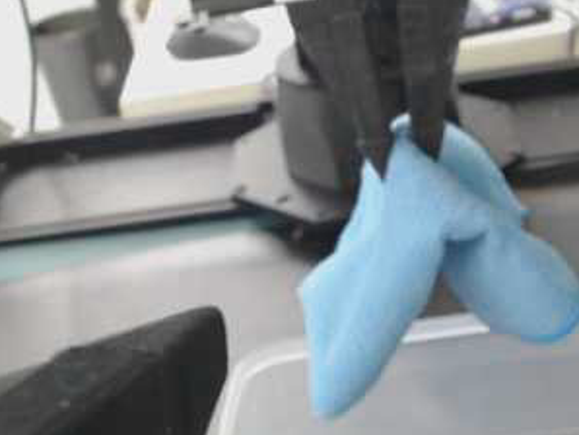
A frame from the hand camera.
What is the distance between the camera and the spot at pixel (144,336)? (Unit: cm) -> 13.7 centimeters
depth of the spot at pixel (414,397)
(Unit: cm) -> 56.1 centimeters
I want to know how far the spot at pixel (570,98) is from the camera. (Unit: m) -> 0.879 meters
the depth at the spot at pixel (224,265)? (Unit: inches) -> 29.8 inches
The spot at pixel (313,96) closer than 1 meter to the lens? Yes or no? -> Yes
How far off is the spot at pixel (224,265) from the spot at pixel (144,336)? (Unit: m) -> 0.620 meters
